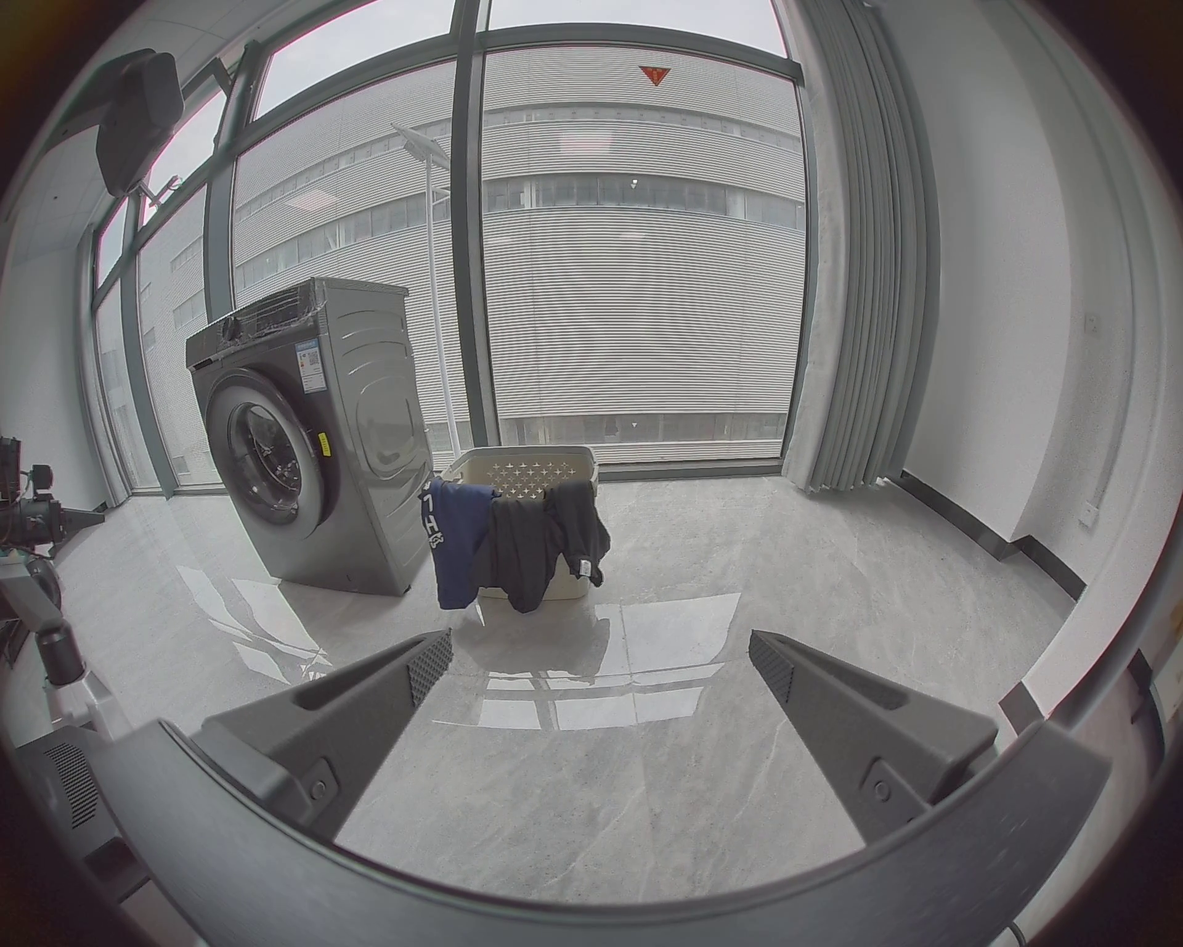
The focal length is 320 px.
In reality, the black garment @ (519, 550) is 0.168 metres wide.
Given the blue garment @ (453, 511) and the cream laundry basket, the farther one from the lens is the cream laundry basket.
